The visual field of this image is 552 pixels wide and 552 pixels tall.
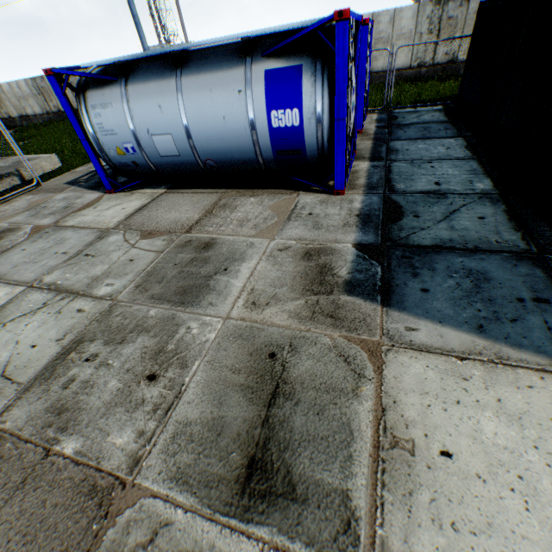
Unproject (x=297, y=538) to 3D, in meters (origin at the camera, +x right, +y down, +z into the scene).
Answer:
(0.16, 1.86, 1.95)

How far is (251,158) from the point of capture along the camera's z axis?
6.37 metres

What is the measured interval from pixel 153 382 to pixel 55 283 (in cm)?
329

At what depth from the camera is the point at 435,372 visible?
9.04 ft

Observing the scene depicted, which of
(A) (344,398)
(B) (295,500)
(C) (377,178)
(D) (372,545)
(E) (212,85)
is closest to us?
(D) (372,545)

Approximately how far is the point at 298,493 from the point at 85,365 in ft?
9.41

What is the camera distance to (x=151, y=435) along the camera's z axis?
104 inches

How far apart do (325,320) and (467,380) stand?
1.52m

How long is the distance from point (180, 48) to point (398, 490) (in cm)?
747

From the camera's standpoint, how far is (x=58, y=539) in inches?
83.5

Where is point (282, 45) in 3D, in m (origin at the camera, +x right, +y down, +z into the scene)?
(0.12, -4.16, 4.98)

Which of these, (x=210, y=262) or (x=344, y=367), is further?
(x=210, y=262)

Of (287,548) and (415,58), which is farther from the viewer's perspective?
(415,58)

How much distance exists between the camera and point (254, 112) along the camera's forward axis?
5.63 m

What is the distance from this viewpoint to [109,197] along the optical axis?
8008mm

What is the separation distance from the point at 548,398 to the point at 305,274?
9.32ft

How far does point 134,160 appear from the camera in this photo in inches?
290

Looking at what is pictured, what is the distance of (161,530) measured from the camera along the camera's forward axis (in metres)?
2.08

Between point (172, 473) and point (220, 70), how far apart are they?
21.8 ft

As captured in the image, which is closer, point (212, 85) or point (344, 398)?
point (344, 398)

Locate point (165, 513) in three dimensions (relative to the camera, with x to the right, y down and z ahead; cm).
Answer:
(-87, 186, 216)

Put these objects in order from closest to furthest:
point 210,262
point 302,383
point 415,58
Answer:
point 302,383 < point 210,262 < point 415,58

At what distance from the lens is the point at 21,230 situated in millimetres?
6965
